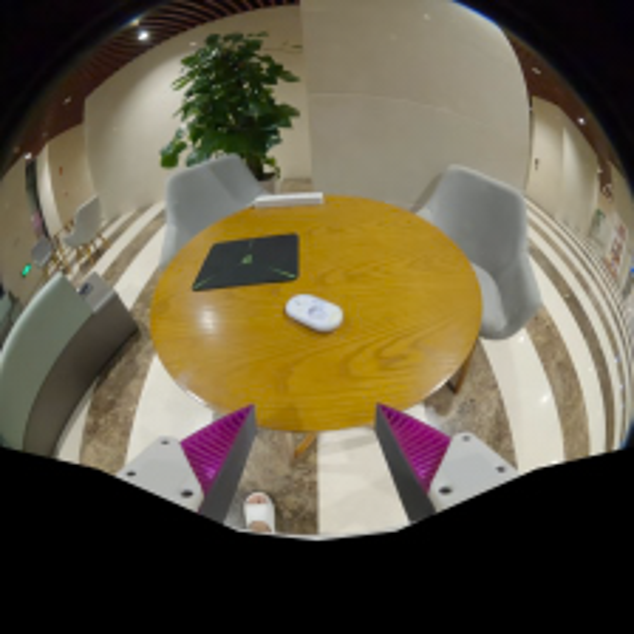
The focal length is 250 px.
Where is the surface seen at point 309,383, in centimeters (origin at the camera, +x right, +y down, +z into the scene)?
(-1.1, 9.9, 35.7)

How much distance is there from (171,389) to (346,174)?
147.7 cm

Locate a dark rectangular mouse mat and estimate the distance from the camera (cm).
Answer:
(247, 261), 56.9 cm

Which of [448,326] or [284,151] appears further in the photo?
[284,151]

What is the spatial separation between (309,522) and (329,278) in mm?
946

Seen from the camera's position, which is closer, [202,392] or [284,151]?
[202,392]

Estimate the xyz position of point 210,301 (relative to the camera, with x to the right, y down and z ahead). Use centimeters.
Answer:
(-22.3, -3.1, 48.5)

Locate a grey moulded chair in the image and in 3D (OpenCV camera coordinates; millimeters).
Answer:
(208, 196), at (-609, -665, 1167)

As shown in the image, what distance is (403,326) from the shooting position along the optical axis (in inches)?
16.51

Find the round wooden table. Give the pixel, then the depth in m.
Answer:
[284, 363], 0.383 m

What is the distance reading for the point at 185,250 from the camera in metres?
0.642

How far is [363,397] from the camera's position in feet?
1.102

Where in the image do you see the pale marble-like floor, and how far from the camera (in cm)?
[312, 482], 86.6 cm

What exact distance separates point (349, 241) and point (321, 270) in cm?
13.9

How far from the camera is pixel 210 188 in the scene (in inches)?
45.71

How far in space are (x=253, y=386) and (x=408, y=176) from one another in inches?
50.89

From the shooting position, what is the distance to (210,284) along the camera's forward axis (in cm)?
52.1

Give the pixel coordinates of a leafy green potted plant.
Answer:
[233, 91]

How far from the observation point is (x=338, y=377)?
361 mm

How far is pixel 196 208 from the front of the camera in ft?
3.770

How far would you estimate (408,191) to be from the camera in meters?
1.181

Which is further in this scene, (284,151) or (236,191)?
(284,151)

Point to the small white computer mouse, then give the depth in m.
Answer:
(315, 312), 0.424 m
